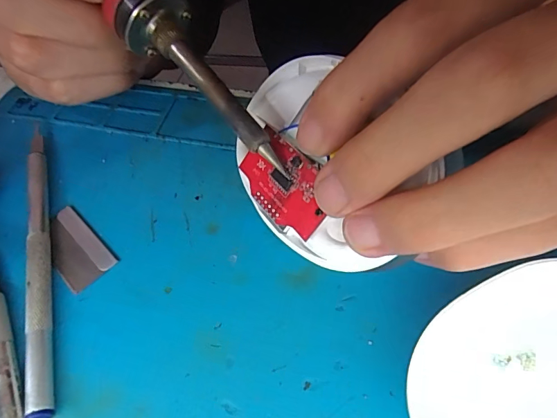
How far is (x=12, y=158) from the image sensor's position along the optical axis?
189 millimetres

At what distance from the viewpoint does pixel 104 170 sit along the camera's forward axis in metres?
0.18

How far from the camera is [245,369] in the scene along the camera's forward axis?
131 millimetres

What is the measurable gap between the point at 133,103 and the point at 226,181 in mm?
75

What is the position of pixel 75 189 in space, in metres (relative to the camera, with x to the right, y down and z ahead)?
(-0.089, -0.009, 0.178)

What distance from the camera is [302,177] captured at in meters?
0.13

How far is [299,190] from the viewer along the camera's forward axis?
135 mm

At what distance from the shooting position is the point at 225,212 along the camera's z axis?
0.17 meters

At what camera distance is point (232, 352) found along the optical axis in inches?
5.29

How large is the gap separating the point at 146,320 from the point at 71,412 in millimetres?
35

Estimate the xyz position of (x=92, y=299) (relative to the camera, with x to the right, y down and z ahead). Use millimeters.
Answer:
(-68, 33, 148)

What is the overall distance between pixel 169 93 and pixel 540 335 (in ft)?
0.62

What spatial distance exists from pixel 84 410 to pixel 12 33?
5.39 inches

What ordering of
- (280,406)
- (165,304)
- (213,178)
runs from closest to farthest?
1. (280,406)
2. (165,304)
3. (213,178)

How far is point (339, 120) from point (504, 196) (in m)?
0.05

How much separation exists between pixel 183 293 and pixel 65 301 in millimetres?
43

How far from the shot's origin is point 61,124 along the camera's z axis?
0.658 ft

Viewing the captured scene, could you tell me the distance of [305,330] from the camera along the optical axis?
13.7 centimetres

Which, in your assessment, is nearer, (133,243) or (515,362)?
(515,362)

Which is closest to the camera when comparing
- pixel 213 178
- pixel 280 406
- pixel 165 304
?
pixel 280 406

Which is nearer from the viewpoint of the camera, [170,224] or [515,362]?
[515,362]

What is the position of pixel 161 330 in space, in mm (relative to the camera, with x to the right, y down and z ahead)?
(-41, 42, 140)
